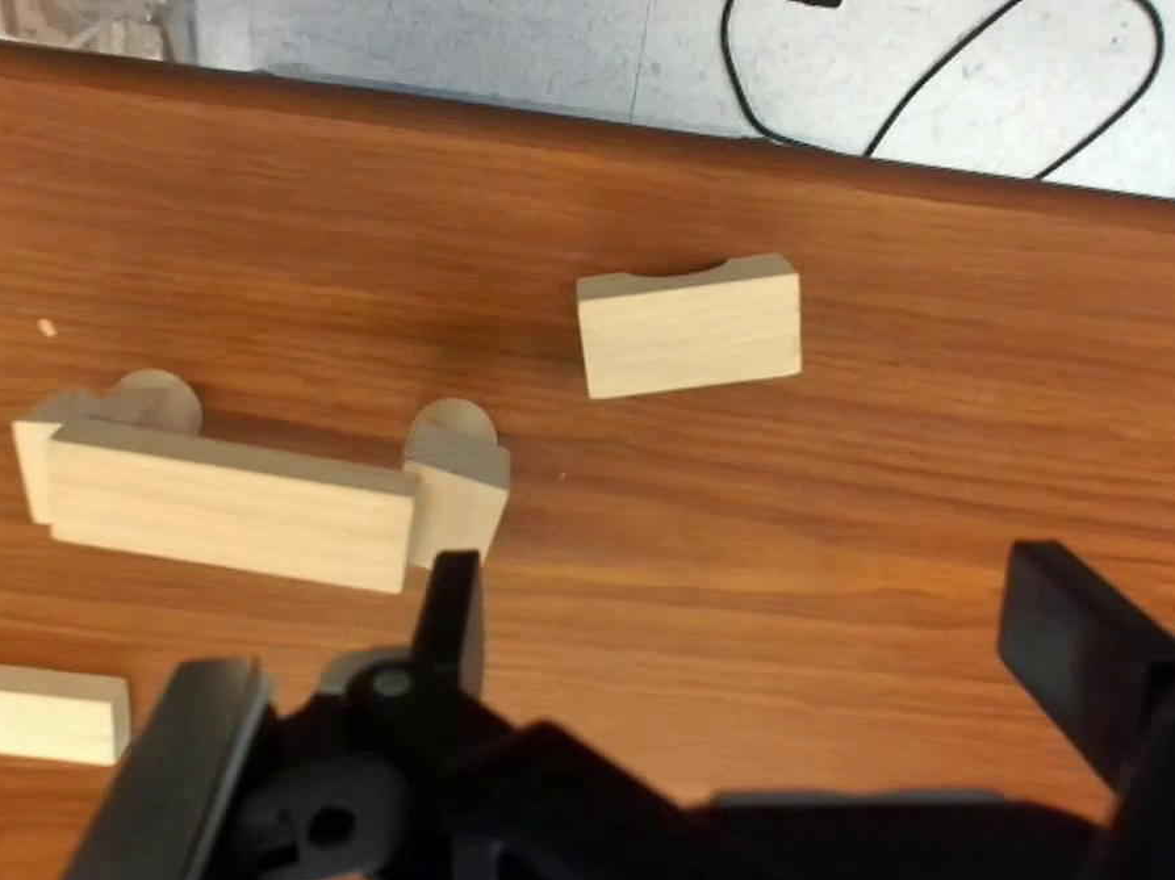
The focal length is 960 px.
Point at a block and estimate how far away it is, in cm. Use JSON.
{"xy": [697, 330], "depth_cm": 27.8}
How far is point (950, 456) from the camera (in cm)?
34.7
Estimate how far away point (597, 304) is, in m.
0.278
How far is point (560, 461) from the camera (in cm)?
34.6
